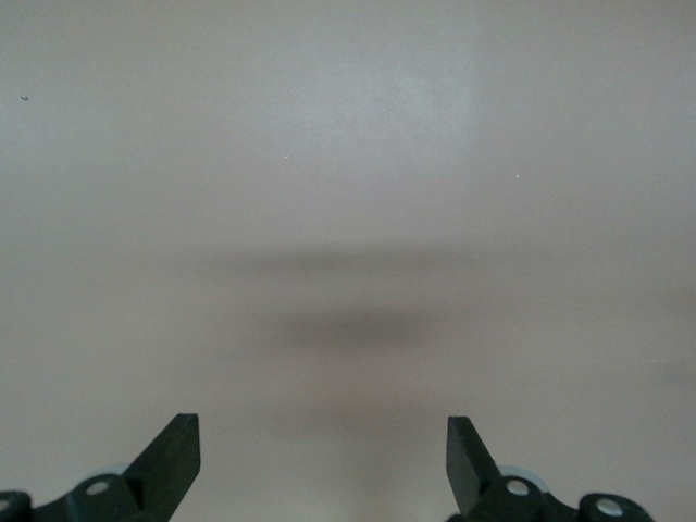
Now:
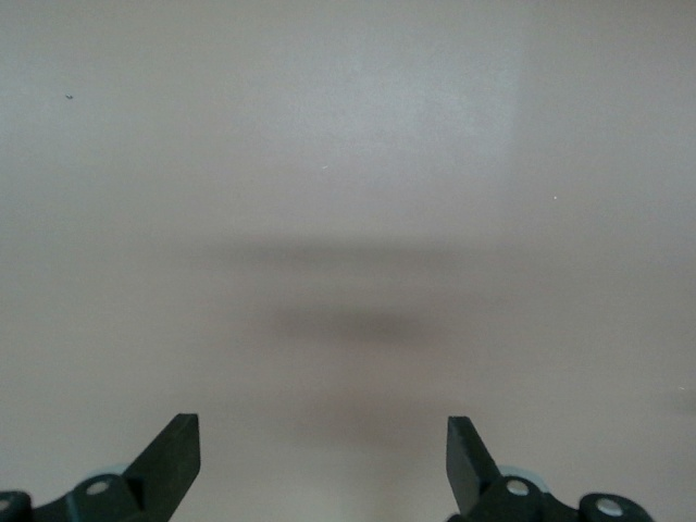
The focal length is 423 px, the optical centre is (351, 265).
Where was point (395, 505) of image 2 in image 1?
[378, 494]
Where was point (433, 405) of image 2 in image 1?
[409, 390]
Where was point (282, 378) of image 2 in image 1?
[256, 372]
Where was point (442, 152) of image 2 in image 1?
[402, 136]
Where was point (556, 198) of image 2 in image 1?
[518, 176]
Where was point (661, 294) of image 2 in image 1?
[629, 267]
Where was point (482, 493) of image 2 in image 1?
on the gripper
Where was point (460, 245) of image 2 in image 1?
[426, 228]
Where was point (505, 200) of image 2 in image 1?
[467, 181]
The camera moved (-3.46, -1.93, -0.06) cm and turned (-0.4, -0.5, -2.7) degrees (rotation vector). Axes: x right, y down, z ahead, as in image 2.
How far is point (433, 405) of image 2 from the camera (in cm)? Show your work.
Same point in image 1: (409, 390)
Lens distortion: small
With the camera's turn undone = (409, 390) rotated by (0.4, 0.5, 2.7) degrees = (407, 390)
Shift in x = 407 - 433 = -26 px
Pixels from centre = 407 - 351 = 56 px
Depth = (focal length * move right - pixels from centre * move ahead) / shift = (423 * (-3.46) - 56 * (-0.06)) / (-26) = (-1463.58 - (-3.36)) / (-26) = -1460.22 / (-26) = 56.2 cm
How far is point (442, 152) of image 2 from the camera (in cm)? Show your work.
Same point in image 1: (402, 136)
Lens distortion: small
With the camera's turn undone = (402, 136) rotated by (0.4, 0.5, 2.7) degrees = (412, 135)
Shift in x = 412 - 442 = -30 px
Pixels from centre = 412 - 351 = 61 px
Depth = (focal length * move right - pixels from centre * move ahead) / shift = (423 * (-3.46) - 61 * (-0.06)) / (-30) = (-1463.58 - (-3.66)) / (-30) = -1459.92 / (-30) = 48.7 cm
